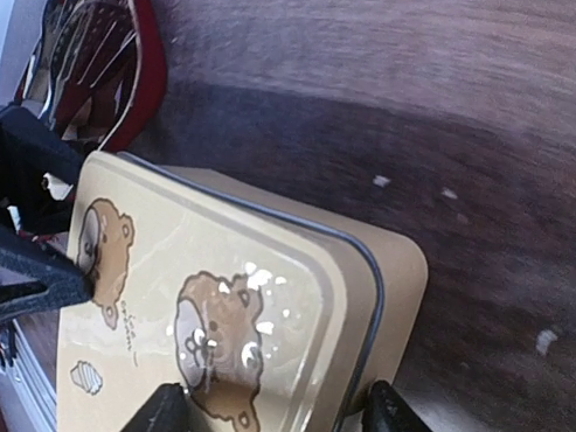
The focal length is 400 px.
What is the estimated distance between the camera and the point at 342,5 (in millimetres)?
121

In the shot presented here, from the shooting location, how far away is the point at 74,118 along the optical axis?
0.719ft

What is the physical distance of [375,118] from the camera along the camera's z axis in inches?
4.59

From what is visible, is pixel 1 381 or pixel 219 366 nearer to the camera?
pixel 219 366

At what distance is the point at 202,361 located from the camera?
8.9 cm

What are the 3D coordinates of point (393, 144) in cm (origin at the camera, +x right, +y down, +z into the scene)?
(3.1, -2.1, 11.3)

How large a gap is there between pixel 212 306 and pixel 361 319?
1.33 inches

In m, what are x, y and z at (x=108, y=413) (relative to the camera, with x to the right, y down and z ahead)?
(-0.062, 0.071, 0.118)

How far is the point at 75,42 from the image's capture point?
17.9 centimetres

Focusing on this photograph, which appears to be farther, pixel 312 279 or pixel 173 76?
pixel 173 76

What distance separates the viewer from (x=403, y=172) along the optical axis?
0.368 feet

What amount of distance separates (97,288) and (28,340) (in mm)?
353

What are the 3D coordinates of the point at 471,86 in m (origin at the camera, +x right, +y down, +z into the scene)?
(0.051, -0.035, 0.098)

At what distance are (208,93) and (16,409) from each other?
22.88 inches

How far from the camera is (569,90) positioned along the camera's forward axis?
0.265ft

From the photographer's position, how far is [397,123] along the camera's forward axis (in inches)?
4.42

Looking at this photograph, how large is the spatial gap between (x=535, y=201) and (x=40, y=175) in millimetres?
198

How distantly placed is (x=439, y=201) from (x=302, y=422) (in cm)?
6.9

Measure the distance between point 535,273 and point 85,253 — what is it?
14.1 cm

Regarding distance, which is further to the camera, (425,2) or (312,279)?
(425,2)

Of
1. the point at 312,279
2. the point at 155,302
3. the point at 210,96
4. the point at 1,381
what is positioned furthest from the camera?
the point at 1,381

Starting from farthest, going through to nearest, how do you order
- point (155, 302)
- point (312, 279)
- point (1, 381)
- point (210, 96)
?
point (1, 381), point (210, 96), point (155, 302), point (312, 279)

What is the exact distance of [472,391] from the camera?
9.9cm
